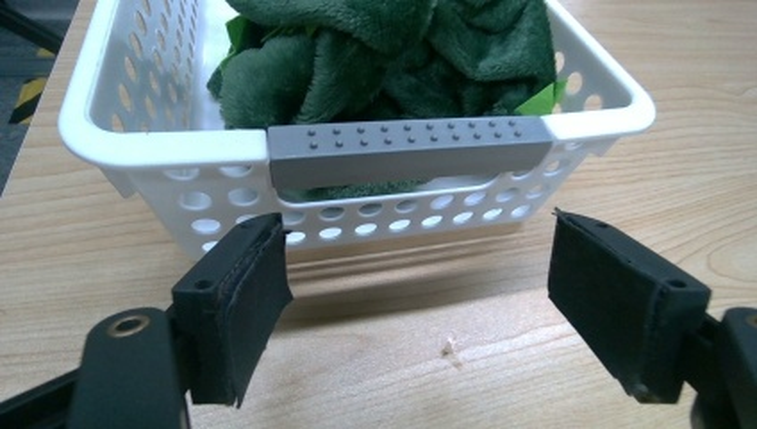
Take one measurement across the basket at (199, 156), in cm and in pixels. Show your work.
Real span: about 16.0 cm
Edges: (59, 129), (643, 129)
Span in the image = 643 - 59 = 584 px
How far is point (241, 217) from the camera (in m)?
0.11
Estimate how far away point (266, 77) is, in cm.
13.9
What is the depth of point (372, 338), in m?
0.14
